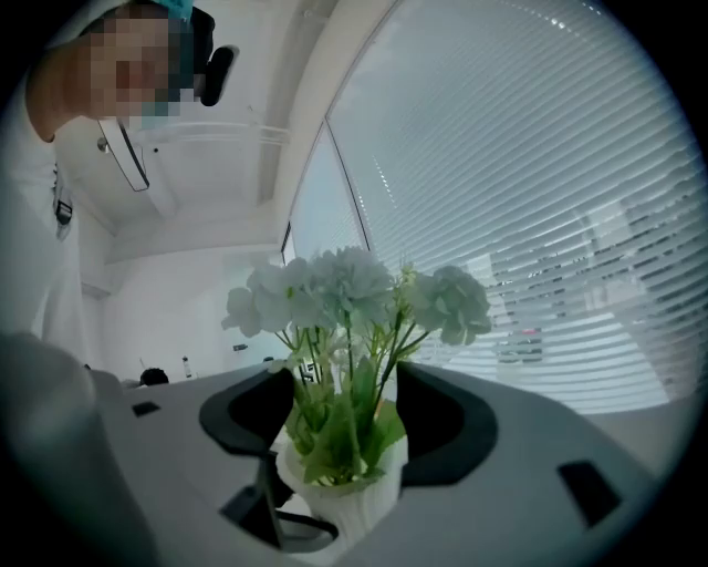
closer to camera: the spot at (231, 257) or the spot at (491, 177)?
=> That would be the spot at (491, 177).
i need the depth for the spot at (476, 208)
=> Estimated at 31.9 cm.
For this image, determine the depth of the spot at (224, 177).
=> It's about 186.7 cm away.
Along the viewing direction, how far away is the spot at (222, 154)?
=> That's 154.1 cm.
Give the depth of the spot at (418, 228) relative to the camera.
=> Depth: 47.3 cm.
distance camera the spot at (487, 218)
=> Depth: 30.3 cm.
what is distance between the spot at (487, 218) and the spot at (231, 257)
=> Somewhere around 281.9 cm.
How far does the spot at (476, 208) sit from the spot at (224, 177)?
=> 297.5 cm or so.
